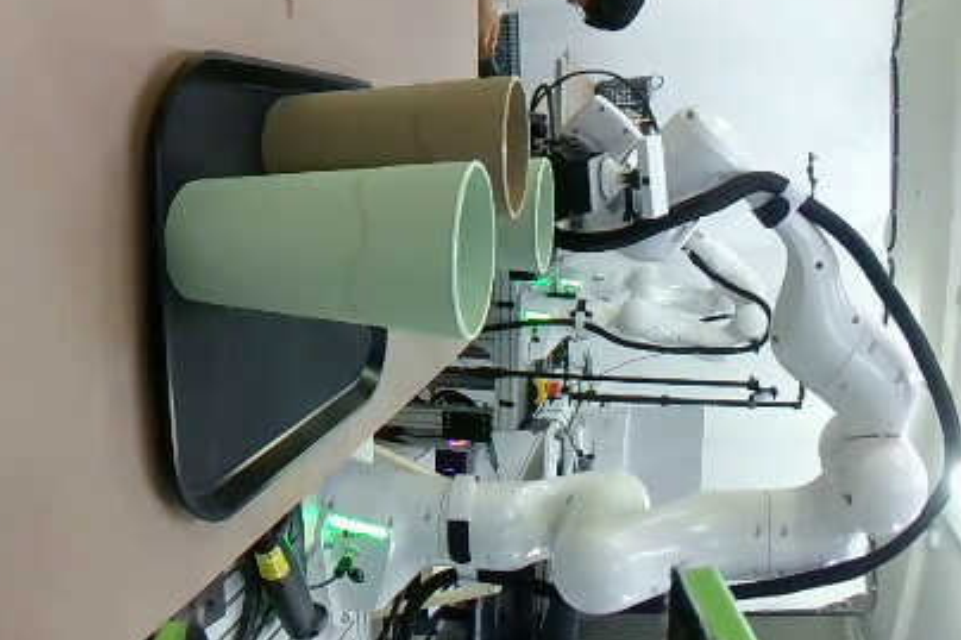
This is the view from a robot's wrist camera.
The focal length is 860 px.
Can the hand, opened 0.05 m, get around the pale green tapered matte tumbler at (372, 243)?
no
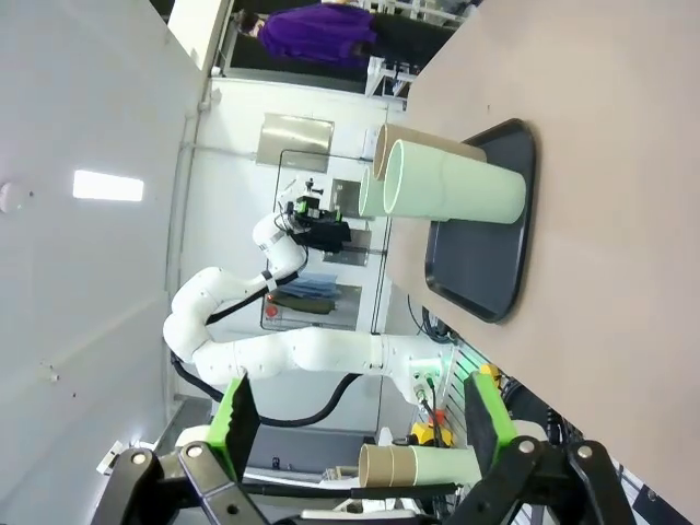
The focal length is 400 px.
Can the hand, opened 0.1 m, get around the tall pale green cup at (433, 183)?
yes
